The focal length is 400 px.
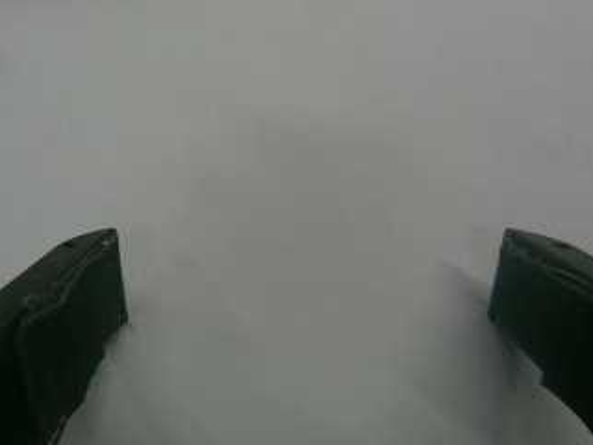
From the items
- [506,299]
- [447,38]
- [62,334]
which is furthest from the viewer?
[447,38]

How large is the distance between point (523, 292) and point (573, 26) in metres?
0.15

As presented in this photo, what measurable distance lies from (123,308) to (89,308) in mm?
20

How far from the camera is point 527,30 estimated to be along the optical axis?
0.558ft

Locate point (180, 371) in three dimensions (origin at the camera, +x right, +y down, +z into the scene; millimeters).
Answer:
(-29, 38, 100)

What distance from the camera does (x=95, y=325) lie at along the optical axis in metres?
0.07

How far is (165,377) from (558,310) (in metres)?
0.09

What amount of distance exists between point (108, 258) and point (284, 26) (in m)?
0.13

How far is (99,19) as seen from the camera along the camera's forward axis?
16.3 centimetres

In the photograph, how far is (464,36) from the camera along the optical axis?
0.17 m

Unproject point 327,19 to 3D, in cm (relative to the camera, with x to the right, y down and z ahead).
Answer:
(1.2, -8.4, 16.7)

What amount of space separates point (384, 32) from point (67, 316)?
0.507ft

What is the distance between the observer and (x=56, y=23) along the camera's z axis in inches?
6.32

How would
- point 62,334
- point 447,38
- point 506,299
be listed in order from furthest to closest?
point 447,38 → point 506,299 → point 62,334

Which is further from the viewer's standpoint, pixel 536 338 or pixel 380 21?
pixel 380 21

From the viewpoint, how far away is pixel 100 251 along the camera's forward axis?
0.248 feet

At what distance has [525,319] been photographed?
0.08m

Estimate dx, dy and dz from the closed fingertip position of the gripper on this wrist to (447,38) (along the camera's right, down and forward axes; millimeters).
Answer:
(59, -83, 52)

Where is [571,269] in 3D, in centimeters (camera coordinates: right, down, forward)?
(4.8, 0.8, 7.4)

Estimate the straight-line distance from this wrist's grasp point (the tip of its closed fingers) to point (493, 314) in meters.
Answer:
0.05

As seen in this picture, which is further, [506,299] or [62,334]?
[506,299]

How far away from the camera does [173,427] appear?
94 millimetres

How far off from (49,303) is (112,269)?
19mm

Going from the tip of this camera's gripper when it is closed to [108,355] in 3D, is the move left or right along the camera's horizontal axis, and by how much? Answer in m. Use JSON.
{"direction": "left", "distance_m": 0.048}

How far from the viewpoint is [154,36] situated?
15.8 cm

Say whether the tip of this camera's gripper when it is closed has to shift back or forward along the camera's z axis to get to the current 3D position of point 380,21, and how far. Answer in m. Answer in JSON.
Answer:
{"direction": "forward", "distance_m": 0.055}

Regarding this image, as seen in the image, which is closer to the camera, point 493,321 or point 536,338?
point 536,338
